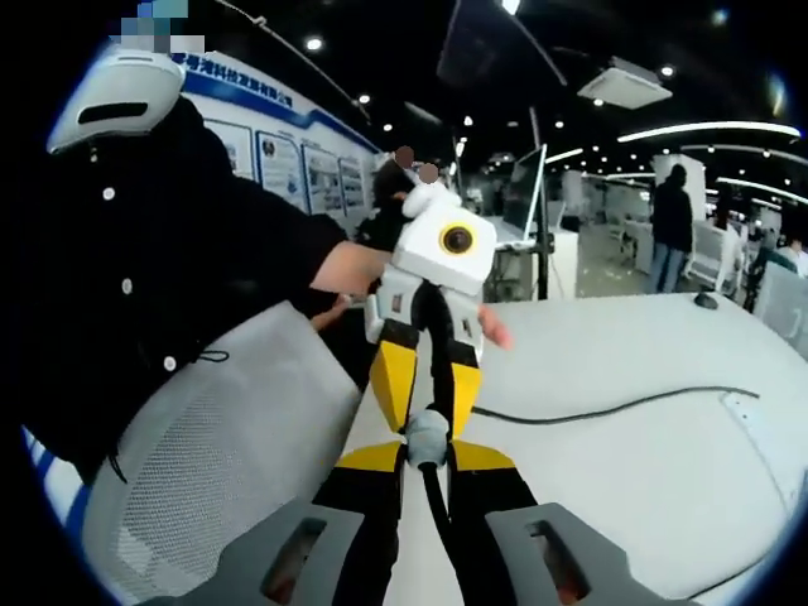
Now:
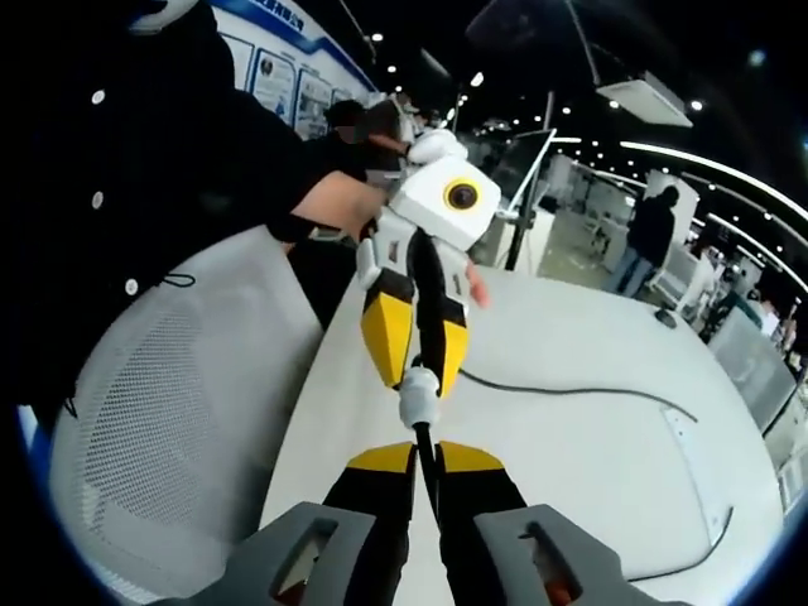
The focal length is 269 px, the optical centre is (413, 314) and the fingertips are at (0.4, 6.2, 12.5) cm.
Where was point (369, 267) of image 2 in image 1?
[373, 319]
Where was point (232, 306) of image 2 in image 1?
[267, 377]
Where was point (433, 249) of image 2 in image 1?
[441, 298]
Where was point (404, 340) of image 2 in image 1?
[408, 384]
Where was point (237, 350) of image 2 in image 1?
[276, 417]
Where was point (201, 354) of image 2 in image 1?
[240, 421]
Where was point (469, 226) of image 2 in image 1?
[471, 268]
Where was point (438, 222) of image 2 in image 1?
[441, 270]
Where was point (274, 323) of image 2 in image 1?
[309, 390]
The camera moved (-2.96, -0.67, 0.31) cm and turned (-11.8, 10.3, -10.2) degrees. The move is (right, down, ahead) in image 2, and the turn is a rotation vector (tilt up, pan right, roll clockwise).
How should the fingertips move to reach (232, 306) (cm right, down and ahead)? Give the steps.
Same point in image 1: (267, 377)
Lens distortion: too large to triangulate
Depth ≈ 25.0 cm
Right of the camera ≈ -20.1 cm
Down from the camera ≈ -0.9 cm
From the fingertips = (right, down, depth) - fingertips = (-20.1, -0.9, 25.0) - (0.4, 6.2, 12.5) = (-20.5, -7.1, 12.5) cm
If I closed now, would that point be between the fingertips? no
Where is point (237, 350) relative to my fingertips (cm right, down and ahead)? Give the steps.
Same point in image 1: (276, 417)
Lens distortion: too large to triangulate
Depth ≈ 24.6 cm
Right of the camera ≈ -19.1 cm
Down from the camera ≈ 3.9 cm
From the fingertips = (right, down, depth) - fingertips = (-19.1, 3.9, 24.6) - (0.4, 6.2, 12.5) = (-19.5, -2.3, 12.1) cm
If I closed now, would that point be between the fingertips? no
